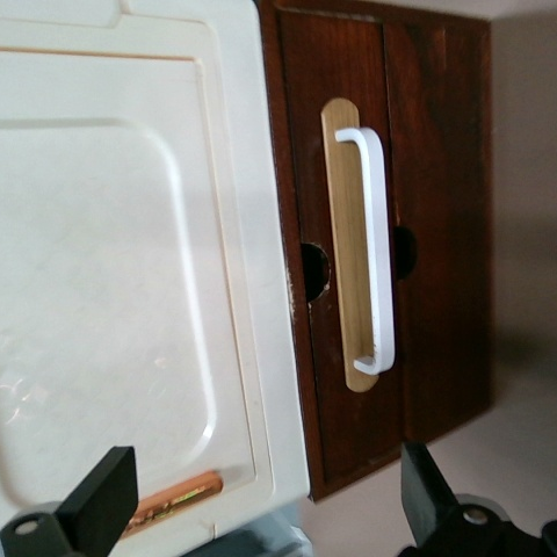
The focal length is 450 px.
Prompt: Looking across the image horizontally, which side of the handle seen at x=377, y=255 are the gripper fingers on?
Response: Left.

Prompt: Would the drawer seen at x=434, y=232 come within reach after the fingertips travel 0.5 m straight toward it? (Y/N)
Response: Y.

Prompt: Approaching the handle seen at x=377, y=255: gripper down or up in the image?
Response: Up.

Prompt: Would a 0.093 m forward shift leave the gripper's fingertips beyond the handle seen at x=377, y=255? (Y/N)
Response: N.

